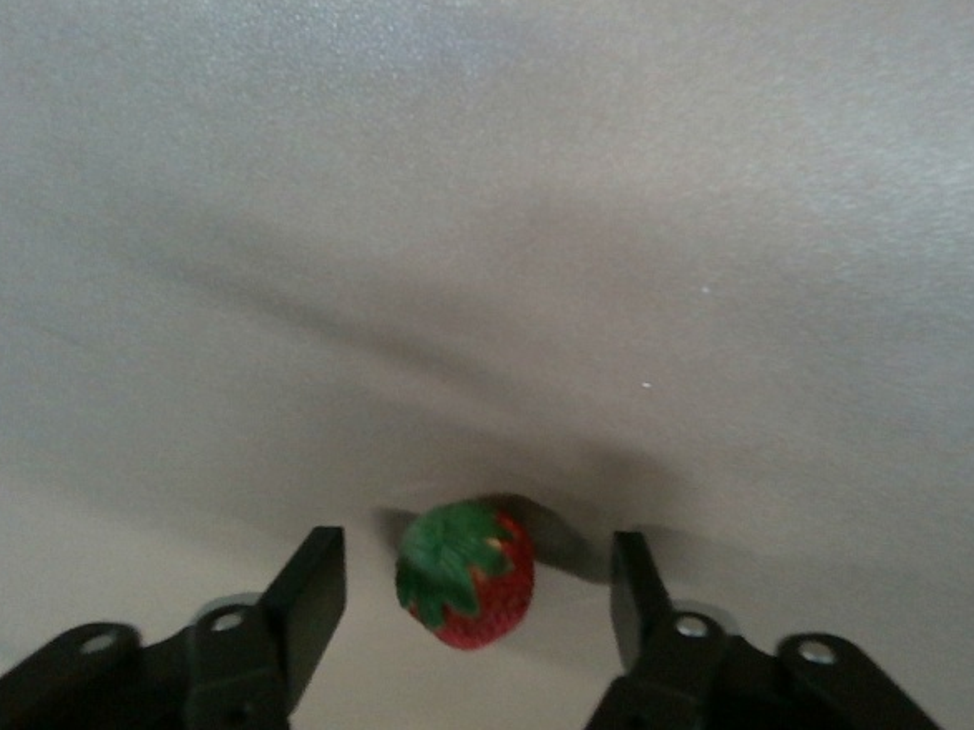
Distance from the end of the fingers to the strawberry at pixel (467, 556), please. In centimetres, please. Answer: 2.4 centimetres.
